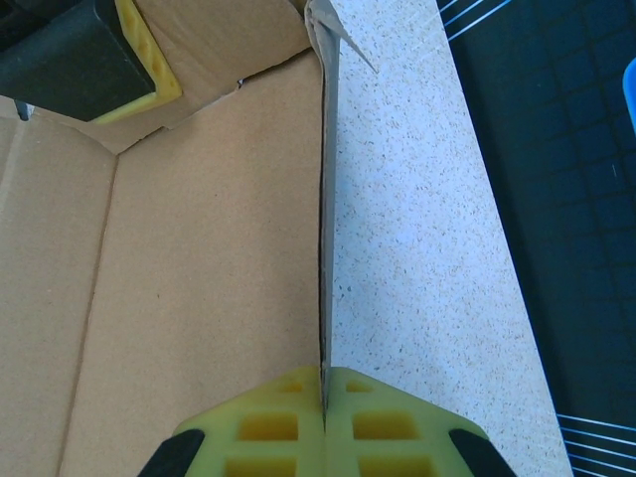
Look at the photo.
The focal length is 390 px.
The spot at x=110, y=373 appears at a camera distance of 18.0 centimeters.
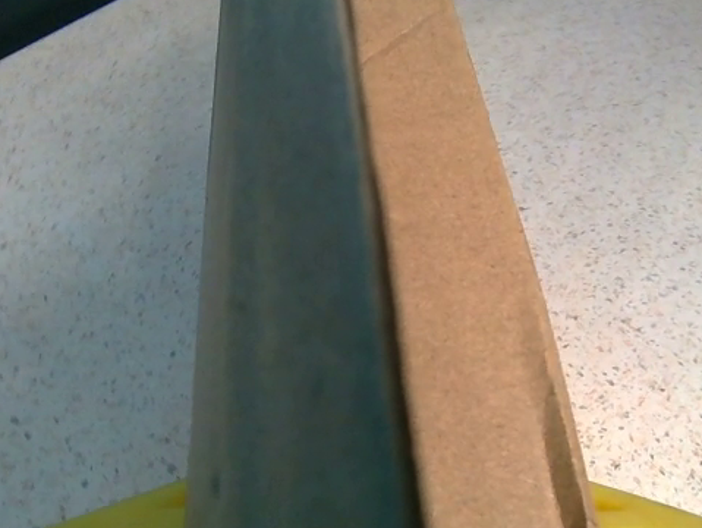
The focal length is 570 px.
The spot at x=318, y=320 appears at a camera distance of 6.5 centimeters.
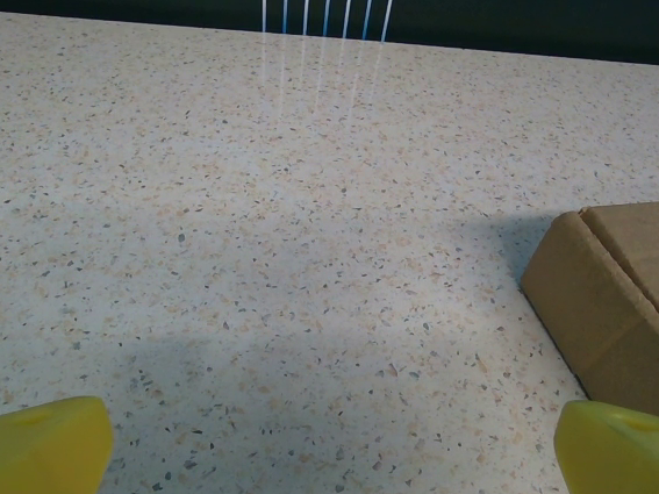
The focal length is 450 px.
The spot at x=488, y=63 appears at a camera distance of 40.4 centimeters.
